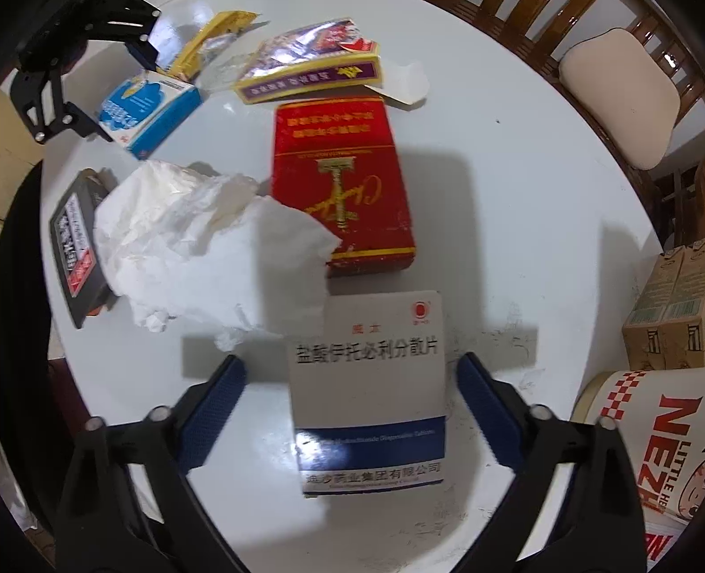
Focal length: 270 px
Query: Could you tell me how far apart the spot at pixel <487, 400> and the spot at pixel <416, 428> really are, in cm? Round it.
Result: about 3 centimeters
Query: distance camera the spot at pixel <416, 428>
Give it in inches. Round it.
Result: about 4 inches
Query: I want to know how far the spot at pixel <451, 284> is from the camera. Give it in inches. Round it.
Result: about 5 inches
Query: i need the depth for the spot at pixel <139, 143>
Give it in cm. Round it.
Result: about 12 centimeters
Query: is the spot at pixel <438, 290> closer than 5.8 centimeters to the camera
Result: no
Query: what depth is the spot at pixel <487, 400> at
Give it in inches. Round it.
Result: about 3 inches
